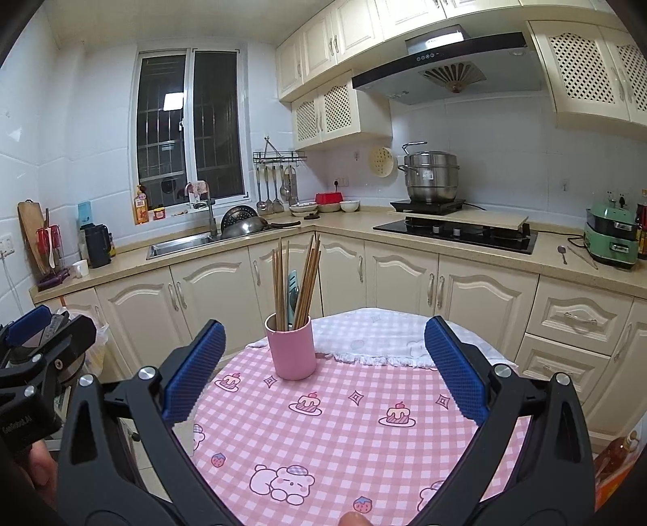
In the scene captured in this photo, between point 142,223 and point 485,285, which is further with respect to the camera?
point 142,223

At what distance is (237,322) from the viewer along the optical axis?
1.288m

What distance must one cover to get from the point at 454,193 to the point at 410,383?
989mm

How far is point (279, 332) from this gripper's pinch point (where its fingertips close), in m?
0.280

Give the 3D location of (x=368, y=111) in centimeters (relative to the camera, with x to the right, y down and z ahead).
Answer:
(26.5, -85.2, 137.3)

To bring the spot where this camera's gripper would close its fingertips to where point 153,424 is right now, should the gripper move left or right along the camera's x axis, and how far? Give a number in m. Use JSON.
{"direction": "left", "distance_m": 0.047}

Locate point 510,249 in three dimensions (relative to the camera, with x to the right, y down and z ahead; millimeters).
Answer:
(668, 0, 726)

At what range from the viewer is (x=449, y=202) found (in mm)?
1090

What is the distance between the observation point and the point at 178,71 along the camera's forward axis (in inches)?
50.92

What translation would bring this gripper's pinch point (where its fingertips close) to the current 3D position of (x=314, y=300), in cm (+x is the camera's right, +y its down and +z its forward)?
(-7.6, 29.6, 147.2)

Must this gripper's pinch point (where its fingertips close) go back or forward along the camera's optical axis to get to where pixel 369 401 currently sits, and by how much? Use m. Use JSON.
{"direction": "forward", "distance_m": 0.214}

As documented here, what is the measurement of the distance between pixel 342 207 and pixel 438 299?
3.881ft

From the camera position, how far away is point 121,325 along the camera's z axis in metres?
0.871

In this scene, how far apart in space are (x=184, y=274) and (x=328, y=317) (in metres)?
0.834

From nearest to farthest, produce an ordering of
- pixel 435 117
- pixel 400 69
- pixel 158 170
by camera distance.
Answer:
pixel 400 69 → pixel 435 117 → pixel 158 170

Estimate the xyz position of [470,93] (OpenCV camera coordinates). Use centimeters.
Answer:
(81.5, -87.7, 102.6)

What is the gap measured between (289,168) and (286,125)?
1.208ft

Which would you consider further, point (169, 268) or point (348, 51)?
point (348, 51)

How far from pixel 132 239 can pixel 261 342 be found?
141.4cm

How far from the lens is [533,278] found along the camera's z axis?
59.3 centimetres

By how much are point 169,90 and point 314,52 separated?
3.593ft

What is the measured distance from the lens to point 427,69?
0.867 metres

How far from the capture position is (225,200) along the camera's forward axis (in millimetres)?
1750

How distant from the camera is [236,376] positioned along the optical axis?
0.415 meters

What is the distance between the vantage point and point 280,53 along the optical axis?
1.600 metres

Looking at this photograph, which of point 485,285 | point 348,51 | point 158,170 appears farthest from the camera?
point 158,170

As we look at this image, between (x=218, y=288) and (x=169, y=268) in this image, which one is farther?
(x=218, y=288)
